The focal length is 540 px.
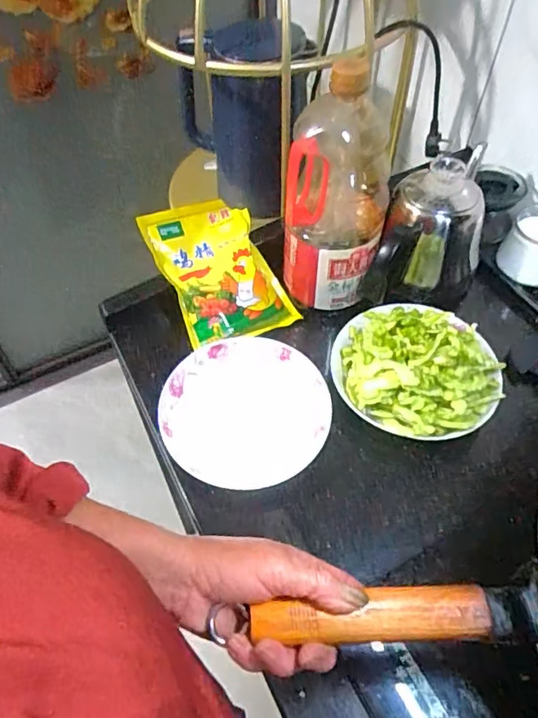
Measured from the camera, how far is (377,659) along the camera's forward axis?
0.464 metres

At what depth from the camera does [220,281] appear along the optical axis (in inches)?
25.18

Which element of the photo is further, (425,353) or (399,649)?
(425,353)

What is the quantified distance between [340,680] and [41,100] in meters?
1.117

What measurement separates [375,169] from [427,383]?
220mm

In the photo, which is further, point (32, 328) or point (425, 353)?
point (32, 328)

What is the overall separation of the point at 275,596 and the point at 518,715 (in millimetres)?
240

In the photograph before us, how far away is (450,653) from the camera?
0.459 metres

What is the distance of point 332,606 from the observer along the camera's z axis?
13.33 inches

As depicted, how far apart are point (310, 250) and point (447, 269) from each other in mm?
172

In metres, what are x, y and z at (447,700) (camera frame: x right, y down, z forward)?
(0.138, 0.264, 0.446)

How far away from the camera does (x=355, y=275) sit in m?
0.608

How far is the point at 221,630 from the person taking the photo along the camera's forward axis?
0.343 m

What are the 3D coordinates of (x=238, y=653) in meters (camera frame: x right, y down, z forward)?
(-0.019, 0.177, 0.337)

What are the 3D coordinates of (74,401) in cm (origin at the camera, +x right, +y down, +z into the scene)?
(-58.1, 12.4, 158.7)

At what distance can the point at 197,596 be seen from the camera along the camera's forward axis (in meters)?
0.335

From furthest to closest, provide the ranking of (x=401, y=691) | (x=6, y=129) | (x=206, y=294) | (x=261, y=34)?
1. (x=6, y=129)
2. (x=261, y=34)
3. (x=206, y=294)
4. (x=401, y=691)

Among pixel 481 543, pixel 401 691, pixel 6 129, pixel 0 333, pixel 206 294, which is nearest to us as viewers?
pixel 401 691

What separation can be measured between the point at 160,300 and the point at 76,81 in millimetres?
663

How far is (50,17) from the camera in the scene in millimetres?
972

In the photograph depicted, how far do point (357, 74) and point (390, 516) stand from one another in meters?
0.411

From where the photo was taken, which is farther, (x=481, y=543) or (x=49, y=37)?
(x=49, y=37)

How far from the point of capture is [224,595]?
0.335 m
